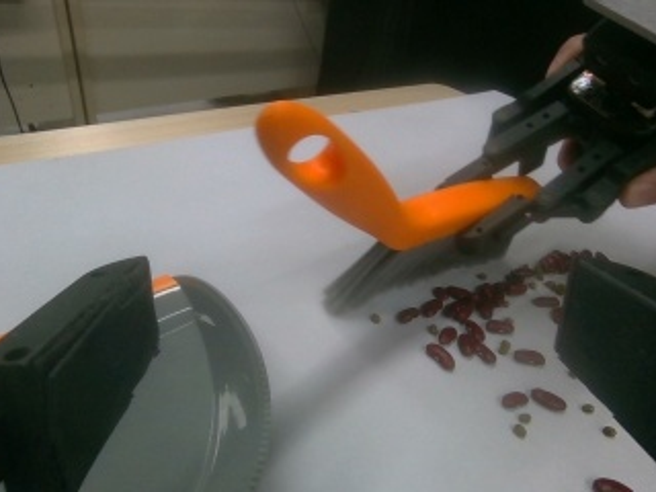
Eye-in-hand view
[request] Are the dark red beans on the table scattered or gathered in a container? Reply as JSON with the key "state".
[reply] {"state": "scattered"}
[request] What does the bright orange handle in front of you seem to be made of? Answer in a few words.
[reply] Smooth plastic, it seems.
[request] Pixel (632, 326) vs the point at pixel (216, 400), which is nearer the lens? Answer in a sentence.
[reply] Comparing pixel (632, 326) and the point at pixel (216, 400), the smaller distance from the camera belongs to pixel (632, 326).
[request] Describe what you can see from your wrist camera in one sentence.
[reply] A dark gripper holds an orange-handled brush over a white tabletop scattered with dark red beans and smaller greenish-brown bits, with a grey rounded object at the lower left.
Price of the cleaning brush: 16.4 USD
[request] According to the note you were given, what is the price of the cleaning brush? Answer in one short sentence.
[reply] The cleaning brush costs 16.4 USD.
